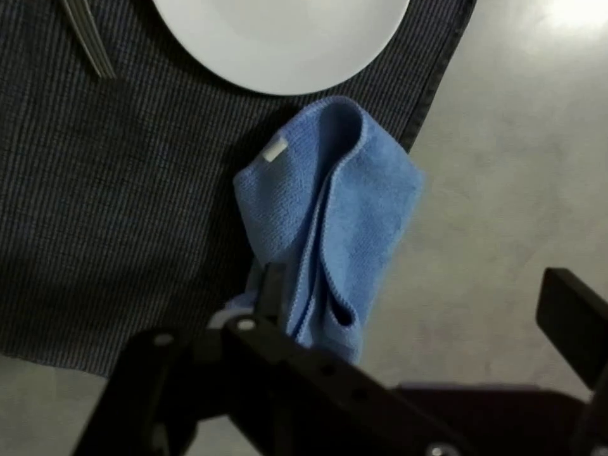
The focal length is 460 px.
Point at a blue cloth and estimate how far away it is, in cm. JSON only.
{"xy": [327, 198], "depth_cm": 24.7}
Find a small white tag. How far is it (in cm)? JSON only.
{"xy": [278, 146], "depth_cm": 23.9}
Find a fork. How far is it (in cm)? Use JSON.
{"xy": [87, 26], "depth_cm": 22.9}
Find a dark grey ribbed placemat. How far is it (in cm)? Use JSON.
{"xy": [87, 249], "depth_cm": 26.7}
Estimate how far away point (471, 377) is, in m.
0.361
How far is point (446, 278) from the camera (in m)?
0.327
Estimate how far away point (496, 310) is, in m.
0.345
